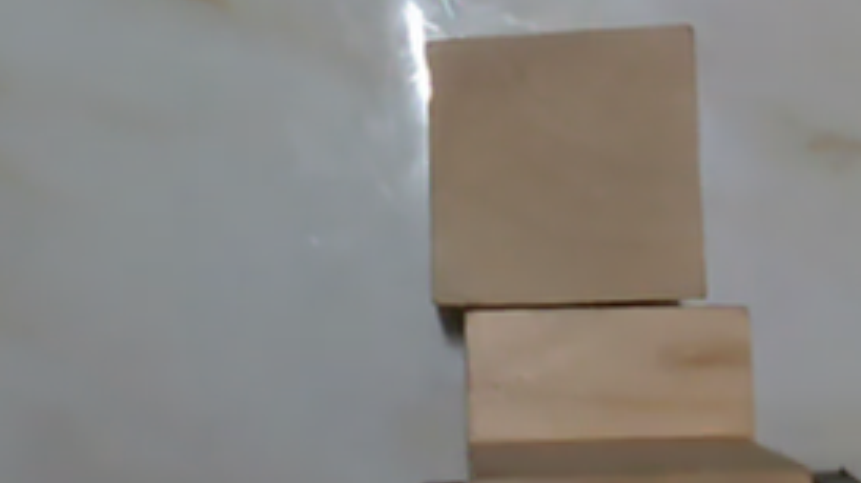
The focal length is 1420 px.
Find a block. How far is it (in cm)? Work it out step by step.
Position in the image: (569, 216)
Edge pixels: (557, 35), (570, 303)
Apparent size = √((570 - 557)² + (303 - 35)²) = 268 px
Physical size ≈ 4.7 cm
Distance = focal length × physical size / apparent size = 1420 × 4.7 / 268 = 24.9 cm
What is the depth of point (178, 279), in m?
0.30
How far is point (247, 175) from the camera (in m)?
0.30
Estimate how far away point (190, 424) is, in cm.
30.2
